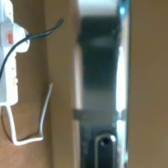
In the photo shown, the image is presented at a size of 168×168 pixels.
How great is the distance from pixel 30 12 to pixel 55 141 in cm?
42.4

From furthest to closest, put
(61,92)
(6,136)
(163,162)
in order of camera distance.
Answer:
(61,92) → (163,162) → (6,136)

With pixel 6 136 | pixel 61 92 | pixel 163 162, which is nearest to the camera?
pixel 6 136

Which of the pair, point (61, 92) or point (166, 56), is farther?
point (61, 92)

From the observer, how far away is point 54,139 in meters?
0.925

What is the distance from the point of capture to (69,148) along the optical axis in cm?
91.9

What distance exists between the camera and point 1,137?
53.5 cm

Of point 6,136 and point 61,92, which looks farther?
point 61,92

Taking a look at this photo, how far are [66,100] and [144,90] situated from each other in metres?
0.267

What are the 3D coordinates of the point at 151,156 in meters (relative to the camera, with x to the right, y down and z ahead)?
(0.220, 0.235, 0.843)

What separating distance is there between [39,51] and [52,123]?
0.251 metres

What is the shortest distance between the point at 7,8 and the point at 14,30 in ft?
0.233

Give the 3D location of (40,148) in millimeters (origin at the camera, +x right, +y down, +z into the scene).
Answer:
(-127, 189, 782)

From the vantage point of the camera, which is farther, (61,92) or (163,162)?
(61,92)

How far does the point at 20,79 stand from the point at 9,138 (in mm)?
151

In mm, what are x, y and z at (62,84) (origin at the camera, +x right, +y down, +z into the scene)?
(-72, 3, 928)

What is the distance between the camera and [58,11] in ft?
3.082

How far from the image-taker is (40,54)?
0.855 meters

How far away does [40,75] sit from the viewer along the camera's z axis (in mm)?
827

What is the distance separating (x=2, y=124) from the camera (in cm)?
54.7

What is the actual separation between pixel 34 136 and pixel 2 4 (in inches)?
14.10

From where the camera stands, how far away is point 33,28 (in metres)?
0.796

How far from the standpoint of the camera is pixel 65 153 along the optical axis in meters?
0.919
